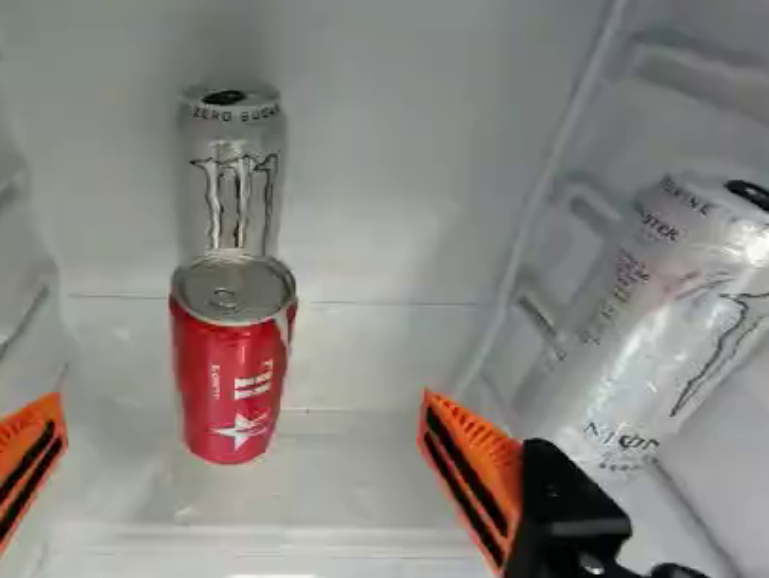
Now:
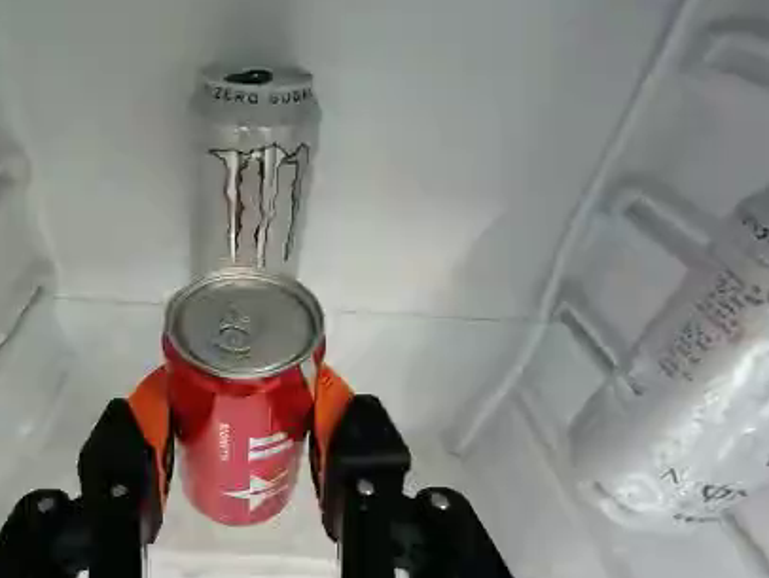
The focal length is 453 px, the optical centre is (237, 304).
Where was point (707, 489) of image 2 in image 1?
[623, 439]
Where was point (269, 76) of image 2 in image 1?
[241, 96]
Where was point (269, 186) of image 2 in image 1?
[245, 191]
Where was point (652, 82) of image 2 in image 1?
[585, 88]
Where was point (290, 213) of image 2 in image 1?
[265, 213]
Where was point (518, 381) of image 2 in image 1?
[485, 362]
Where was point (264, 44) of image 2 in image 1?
[237, 68]
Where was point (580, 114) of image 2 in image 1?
[523, 118]
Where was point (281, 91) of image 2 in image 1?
[251, 110]
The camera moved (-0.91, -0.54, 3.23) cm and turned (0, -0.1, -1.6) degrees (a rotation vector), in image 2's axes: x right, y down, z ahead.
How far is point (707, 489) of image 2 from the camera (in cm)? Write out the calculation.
Match in image 1: (623, 439)
Lens distortion: too large to triangulate
Depth by eye: about 17.1 cm
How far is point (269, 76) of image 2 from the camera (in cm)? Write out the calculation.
Match in image 1: (241, 96)
Lens distortion: small
With the camera's turn undone = (241, 96) rotated by (0, 0.1, 1.6) degrees = (248, 96)
Disparity in x = 248 - 269 = -21 px
Pixels from centre = 248 - 237 = 11 px
Depth = (focal length * move right - pixels from centre * move ahead) / disparity = (453 * (-0.91) - 11 * 3.23) / (-21) = (-412.23 - 35.53) / (-21) = -447.76 / (-21) = 21.3 cm
